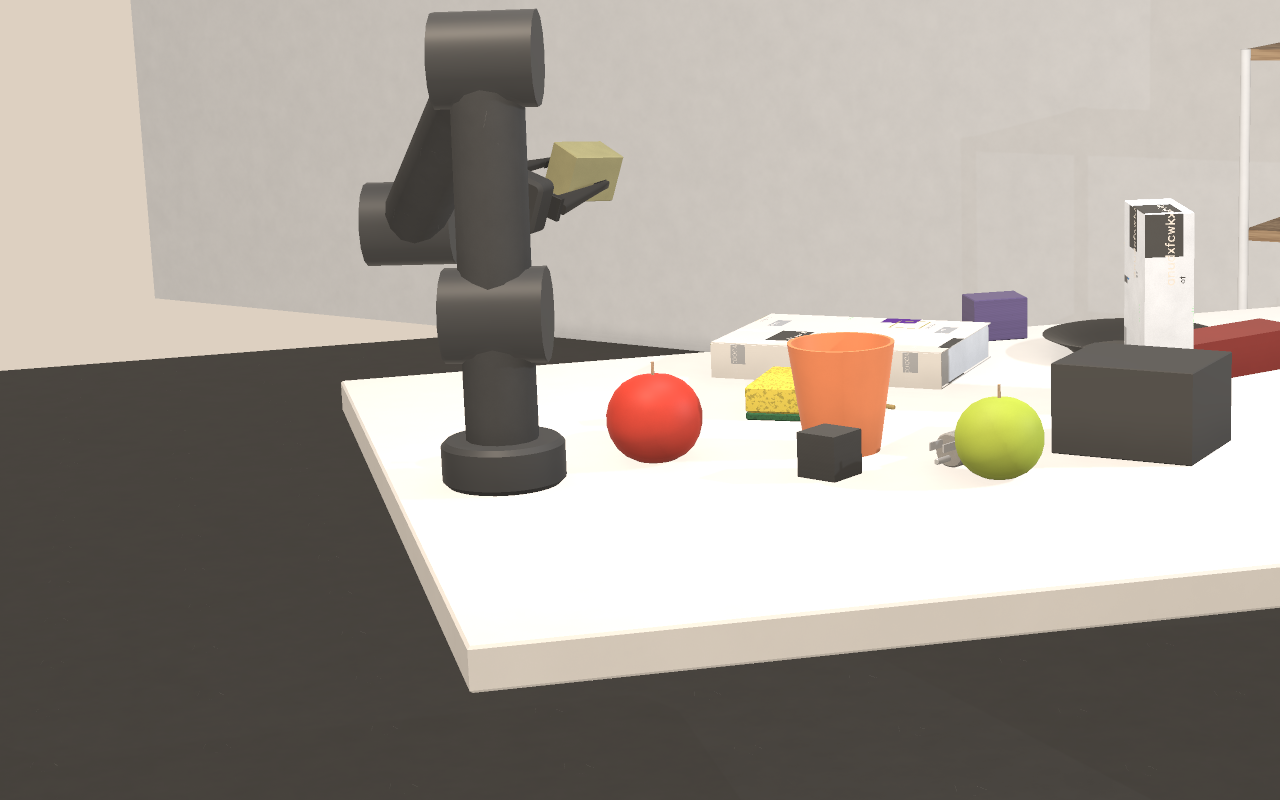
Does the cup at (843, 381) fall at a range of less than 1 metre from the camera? no
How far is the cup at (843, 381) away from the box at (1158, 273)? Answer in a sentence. The distance separating the cup at (843, 381) and the box at (1158, 273) is roughly 0.30 metres.
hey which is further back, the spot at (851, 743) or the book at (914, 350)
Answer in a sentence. Out of the spot at (851, 743) and the book at (914, 350), the one further from the camera is the spot at (851, 743).
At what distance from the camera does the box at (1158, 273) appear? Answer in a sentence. Judging by eye, the box at (1158, 273) is 1.97 metres from the camera.
